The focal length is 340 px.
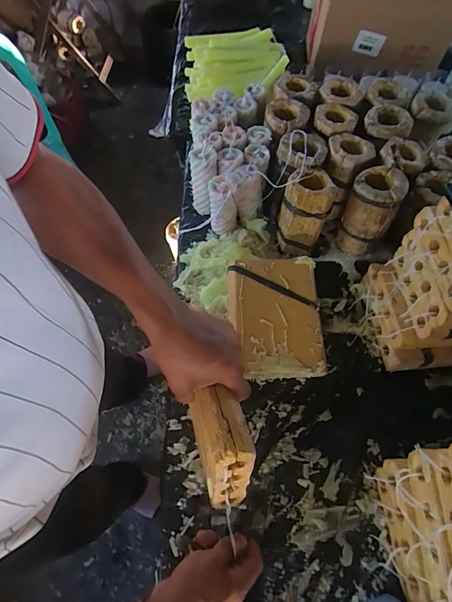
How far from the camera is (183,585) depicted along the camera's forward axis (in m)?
0.37

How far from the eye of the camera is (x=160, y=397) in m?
1.35

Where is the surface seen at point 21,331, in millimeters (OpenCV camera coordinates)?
(-150, 22, 248)

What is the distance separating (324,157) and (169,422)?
56.6cm

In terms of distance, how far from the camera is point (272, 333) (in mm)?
589

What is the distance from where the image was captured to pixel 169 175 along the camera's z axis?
6.729 ft

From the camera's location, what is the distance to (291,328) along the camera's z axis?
1.943 ft

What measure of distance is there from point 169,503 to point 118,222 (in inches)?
16.21

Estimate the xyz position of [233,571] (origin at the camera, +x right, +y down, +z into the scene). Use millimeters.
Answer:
(9, 315, 395)

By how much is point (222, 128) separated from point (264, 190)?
6.50 inches

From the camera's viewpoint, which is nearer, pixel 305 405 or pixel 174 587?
pixel 174 587

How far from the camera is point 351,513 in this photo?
512 mm

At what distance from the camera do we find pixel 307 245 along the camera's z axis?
2.323ft

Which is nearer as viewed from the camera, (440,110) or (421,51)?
(440,110)

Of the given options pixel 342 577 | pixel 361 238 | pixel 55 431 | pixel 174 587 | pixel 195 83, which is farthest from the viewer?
pixel 195 83

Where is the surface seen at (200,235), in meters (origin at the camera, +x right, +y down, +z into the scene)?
(-0.057, -0.147, 0.761)

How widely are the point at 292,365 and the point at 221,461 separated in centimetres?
27.1

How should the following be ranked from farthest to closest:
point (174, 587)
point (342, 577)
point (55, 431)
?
point (342, 577)
point (174, 587)
point (55, 431)

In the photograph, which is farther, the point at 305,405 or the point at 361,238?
the point at 361,238

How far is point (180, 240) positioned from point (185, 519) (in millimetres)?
546

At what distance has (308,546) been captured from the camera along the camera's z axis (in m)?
0.49

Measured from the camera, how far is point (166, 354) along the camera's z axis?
0.36 metres

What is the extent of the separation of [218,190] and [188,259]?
0.513ft
